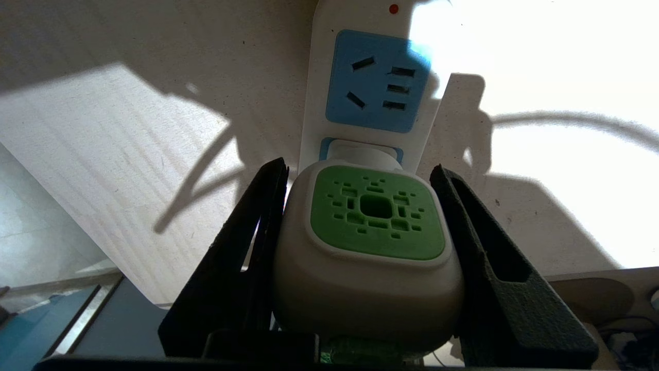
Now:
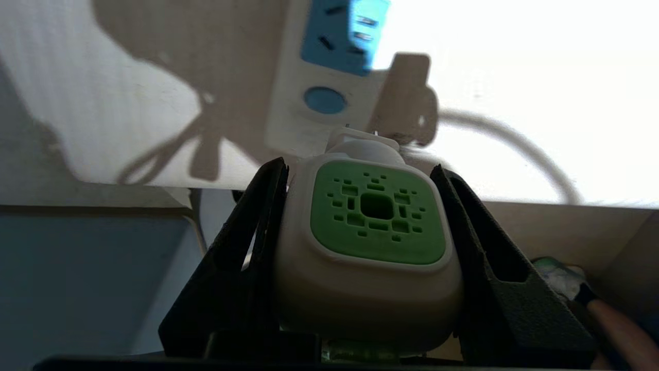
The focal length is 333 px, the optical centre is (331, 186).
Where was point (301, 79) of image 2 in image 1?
hidden
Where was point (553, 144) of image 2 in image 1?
[619, 223]
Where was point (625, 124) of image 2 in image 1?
out of view
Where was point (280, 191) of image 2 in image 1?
on the gripper
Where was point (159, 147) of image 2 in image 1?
hidden
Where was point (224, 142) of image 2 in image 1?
hidden
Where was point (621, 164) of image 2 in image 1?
out of view
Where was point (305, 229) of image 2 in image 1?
on the gripper
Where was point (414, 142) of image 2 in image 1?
hidden
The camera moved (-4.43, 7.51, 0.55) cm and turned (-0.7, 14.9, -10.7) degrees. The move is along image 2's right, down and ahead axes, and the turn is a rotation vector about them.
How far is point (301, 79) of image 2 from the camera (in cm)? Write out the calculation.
In image 1: hidden, so can't triangulate
Depth ≈ 19.1 cm
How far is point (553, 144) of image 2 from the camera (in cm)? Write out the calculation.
In image 1: (619, 223)
Lens distortion: small
Corrected for the turn = (619, 223) rotated by (0.7, -14.9, 10.7) degrees = (484, 251)
Disparity in y = 251 − 144 = 107 px
Pixels from centre = 251 − 186 = 65 px
Depth = (focal length × move down − pixels from centre × move ahead) / disparity = (333 × 7.51 − 65 × 0.55) / 107 = (2500.83 − 35.75) / 107 = 2465.08 / 107 = 23.0 cm
